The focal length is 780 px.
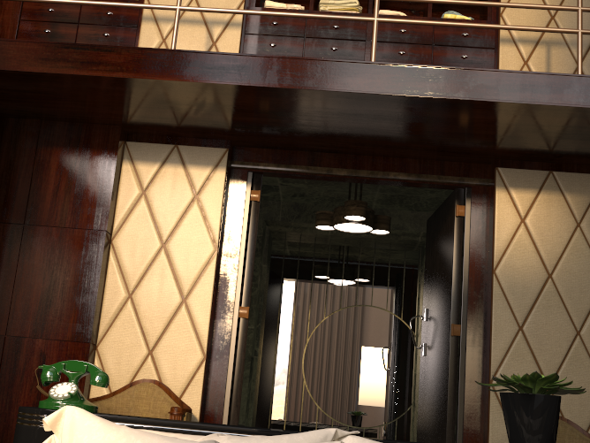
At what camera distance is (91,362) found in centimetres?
412

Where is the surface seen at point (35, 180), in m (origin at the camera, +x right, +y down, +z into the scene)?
(-1.44, -0.23, 4.31)

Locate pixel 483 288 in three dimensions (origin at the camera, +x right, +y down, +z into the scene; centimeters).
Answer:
(104, 37, 434)

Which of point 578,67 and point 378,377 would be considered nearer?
point 578,67

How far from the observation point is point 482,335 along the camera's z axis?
4.27m

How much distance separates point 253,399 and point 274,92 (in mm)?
2797

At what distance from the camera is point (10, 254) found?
4.21 m

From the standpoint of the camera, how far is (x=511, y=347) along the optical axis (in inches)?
163

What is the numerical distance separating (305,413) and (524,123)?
3.00 meters

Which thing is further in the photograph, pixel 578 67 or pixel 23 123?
pixel 23 123

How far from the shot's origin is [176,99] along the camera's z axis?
3955 mm

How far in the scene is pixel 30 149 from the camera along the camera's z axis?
435cm

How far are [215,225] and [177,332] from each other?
2.05 feet

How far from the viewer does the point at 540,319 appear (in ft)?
13.6

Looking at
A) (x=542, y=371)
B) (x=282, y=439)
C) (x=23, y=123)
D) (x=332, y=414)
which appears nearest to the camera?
(x=282, y=439)

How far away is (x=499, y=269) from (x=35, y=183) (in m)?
2.58

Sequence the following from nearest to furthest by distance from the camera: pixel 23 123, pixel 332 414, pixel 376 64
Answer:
pixel 376 64 → pixel 23 123 → pixel 332 414

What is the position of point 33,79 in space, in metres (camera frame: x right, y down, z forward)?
(-1.29, -0.70, 3.85)

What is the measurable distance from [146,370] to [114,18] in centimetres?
212

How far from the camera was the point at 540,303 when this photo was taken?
13.7ft

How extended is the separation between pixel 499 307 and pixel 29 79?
2682mm

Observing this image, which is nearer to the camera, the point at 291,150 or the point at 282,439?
the point at 282,439

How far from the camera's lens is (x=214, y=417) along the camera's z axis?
165 inches
